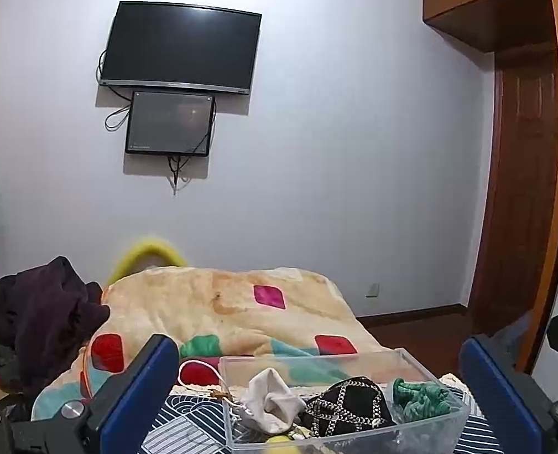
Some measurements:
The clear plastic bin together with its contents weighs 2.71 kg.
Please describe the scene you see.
I see a bedroom with a clear plastic bin of cloth items in front of me, between two blue gripper fingers. Behind it is a bed with a colorful patterned blanket and a dark bundle of fabric to the left. Two dark screens hang on the pale wall, and there is a brown wooden door on the right.

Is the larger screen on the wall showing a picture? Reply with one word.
No

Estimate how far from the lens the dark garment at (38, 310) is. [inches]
24.9 inches.

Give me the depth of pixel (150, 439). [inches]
12.2 inches.

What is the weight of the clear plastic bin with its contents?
The clear plastic bin with its contents weighs 2.71 kg.

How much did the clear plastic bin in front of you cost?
I can't tell what the clear plastic bin cost from a photo.

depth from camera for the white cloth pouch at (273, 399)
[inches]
12.9 inches.

